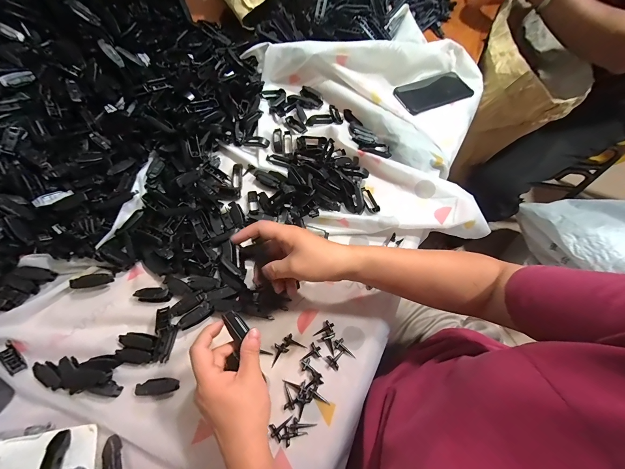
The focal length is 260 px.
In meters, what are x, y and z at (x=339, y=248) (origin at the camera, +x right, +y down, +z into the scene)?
(0.030, 0.016, 0.297)

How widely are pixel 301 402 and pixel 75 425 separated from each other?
280 millimetres

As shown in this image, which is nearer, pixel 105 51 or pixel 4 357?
pixel 4 357

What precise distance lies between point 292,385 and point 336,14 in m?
0.694

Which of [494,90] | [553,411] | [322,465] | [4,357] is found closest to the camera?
[553,411]

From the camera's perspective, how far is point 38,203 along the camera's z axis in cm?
38.2

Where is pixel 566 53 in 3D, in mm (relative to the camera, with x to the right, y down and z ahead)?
(554, -395, 577)

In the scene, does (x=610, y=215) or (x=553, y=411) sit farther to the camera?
(x=610, y=215)

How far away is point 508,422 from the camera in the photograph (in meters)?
0.203

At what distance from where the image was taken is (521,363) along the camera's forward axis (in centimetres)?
21.9

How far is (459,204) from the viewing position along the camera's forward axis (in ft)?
1.388

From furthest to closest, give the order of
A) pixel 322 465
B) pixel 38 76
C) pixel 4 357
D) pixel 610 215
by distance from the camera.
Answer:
1. pixel 610 215
2. pixel 38 76
3. pixel 4 357
4. pixel 322 465

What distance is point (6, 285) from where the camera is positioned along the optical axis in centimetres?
38.2

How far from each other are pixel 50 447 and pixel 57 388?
2.47 inches

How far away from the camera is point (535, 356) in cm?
21.5

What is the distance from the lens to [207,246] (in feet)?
1.361

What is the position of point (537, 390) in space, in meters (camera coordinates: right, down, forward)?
(0.170, 0.118, 0.200)

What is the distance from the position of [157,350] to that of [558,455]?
1.343ft

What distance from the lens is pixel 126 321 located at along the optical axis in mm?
378

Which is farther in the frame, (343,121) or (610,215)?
(610,215)

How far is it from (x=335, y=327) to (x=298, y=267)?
0.141 meters

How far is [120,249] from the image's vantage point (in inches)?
15.48

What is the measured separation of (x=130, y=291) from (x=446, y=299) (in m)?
0.441
